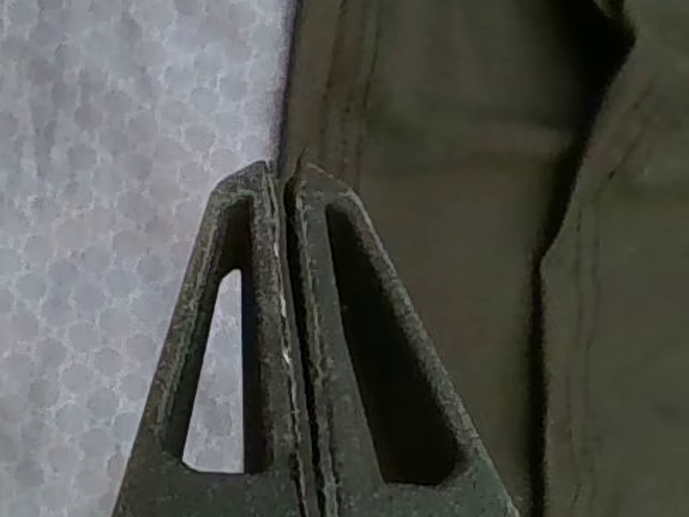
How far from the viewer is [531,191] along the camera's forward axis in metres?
0.230

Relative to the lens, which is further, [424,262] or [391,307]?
[424,262]

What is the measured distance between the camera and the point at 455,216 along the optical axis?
223 mm

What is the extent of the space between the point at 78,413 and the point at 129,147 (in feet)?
0.192

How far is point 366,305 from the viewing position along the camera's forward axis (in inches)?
4.06

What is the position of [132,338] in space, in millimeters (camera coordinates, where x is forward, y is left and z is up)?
(195, 47, -17)

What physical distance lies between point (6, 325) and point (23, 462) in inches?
1.16

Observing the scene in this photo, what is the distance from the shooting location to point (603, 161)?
9.07 inches

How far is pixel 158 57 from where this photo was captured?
19.4 centimetres

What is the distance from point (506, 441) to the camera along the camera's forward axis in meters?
0.226

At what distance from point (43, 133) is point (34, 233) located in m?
0.022

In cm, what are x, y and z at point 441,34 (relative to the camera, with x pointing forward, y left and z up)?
(21.9, -2.1, 5.3)

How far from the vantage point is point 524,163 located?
0.228m

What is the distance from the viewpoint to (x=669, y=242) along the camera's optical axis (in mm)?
246

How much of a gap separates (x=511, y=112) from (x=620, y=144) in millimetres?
28

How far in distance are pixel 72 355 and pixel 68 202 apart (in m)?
0.033

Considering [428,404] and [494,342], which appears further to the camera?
[494,342]

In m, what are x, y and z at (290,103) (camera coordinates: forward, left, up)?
(0.198, 0.013, 0.033)

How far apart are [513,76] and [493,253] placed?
4.3 centimetres

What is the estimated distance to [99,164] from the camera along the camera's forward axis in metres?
0.195
